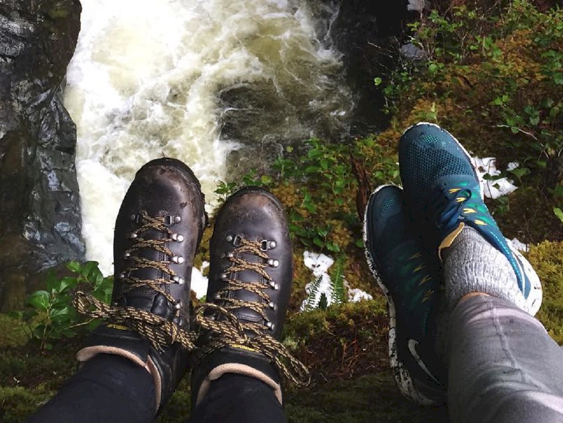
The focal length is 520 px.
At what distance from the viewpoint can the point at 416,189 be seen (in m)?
2.53

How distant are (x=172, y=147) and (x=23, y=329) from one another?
2647 millimetres

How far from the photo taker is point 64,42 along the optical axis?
5.25m

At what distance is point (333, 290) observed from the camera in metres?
3.13

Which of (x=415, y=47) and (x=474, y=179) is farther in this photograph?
(x=415, y=47)

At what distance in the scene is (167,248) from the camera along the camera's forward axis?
2.38 metres

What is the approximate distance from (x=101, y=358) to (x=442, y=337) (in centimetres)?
117

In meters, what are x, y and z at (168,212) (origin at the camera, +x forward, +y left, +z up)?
(2.47, 0.54, -0.01)

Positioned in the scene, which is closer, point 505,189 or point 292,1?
point 505,189

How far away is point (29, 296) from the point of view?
2512 millimetres

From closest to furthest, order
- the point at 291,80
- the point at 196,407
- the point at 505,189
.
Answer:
the point at 196,407 < the point at 505,189 < the point at 291,80

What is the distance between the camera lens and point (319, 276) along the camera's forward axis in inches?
138

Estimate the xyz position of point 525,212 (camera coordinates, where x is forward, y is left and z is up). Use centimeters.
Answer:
(363, -173, -1)

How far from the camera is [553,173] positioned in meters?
3.51

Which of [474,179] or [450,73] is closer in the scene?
[474,179]

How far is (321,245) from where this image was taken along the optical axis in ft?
11.9

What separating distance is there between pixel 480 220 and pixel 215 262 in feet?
3.97

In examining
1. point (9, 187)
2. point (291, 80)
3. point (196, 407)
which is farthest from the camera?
point (291, 80)

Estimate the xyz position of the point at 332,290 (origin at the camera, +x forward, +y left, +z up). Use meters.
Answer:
(3.19, -0.32, -0.49)

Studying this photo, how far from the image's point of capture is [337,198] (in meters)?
3.87

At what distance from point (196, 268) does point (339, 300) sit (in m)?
1.12

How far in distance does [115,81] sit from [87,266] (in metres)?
3.55

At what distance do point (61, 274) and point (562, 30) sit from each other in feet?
16.3
